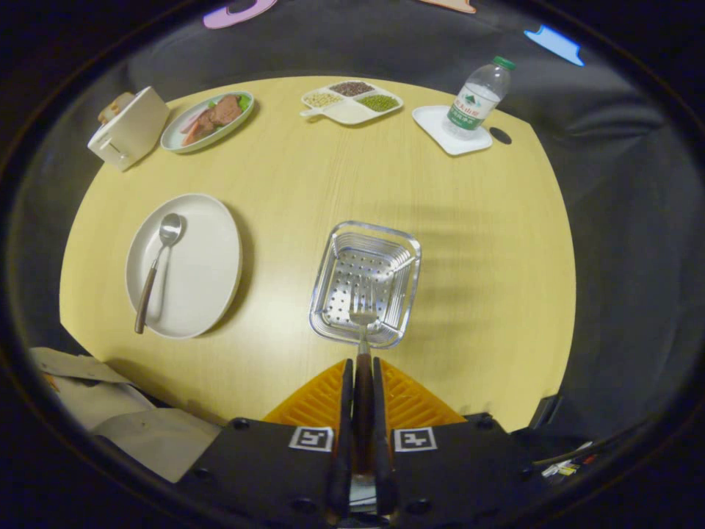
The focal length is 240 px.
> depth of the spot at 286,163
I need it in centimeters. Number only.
33.3
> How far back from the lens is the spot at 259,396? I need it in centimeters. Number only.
26.7
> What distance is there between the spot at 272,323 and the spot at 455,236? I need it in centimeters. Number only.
28.3
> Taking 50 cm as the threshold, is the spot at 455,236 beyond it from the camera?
No.
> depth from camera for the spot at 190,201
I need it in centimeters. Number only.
28.9
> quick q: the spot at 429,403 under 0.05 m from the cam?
No.
